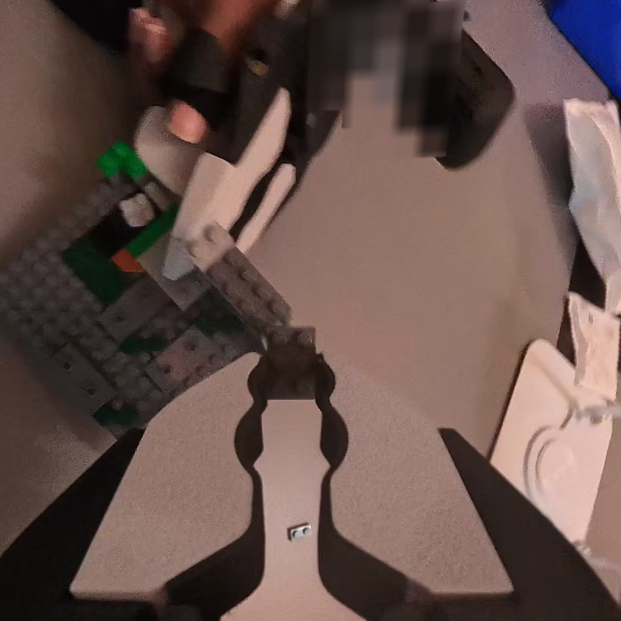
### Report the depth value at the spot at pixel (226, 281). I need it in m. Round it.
0.16 m

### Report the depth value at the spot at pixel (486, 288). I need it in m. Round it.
0.42 m

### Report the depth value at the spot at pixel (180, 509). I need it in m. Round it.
0.07 m

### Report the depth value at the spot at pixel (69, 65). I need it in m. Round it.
0.27 m

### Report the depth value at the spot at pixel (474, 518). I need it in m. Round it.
0.07 m

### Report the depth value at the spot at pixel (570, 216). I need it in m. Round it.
0.51 m

